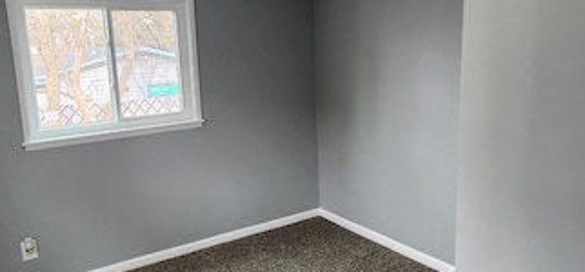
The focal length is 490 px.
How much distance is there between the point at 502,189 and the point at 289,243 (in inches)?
95.0

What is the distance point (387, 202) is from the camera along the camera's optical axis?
3.74m

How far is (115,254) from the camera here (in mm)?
3487

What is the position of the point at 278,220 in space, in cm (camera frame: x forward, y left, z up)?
(423, 11, -72)

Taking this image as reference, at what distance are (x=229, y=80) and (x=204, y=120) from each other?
0.36 metres

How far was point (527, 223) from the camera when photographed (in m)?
1.64

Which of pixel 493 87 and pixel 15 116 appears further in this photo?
pixel 15 116

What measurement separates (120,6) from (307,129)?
1.79 metres

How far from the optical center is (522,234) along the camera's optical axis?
5.47 ft

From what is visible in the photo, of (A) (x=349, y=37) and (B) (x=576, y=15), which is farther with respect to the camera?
(A) (x=349, y=37)

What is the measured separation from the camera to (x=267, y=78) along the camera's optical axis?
3.95 m

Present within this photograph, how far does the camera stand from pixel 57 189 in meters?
3.20

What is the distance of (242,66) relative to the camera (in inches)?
150

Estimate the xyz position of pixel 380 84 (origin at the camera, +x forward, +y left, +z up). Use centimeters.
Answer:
(358, -65, 38)

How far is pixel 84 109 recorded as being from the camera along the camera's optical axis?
10.8 feet

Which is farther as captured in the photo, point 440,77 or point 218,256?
point 218,256

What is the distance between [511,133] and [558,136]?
0.16m

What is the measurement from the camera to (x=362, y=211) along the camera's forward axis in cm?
401

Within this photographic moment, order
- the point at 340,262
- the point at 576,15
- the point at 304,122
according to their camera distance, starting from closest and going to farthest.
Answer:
the point at 576,15 < the point at 340,262 < the point at 304,122

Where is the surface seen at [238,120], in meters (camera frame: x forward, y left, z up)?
(3.87, 0.42, 0.12)

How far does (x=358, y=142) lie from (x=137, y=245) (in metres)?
1.83

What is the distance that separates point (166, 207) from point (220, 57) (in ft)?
3.88

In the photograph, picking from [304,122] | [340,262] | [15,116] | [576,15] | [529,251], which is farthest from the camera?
[304,122]
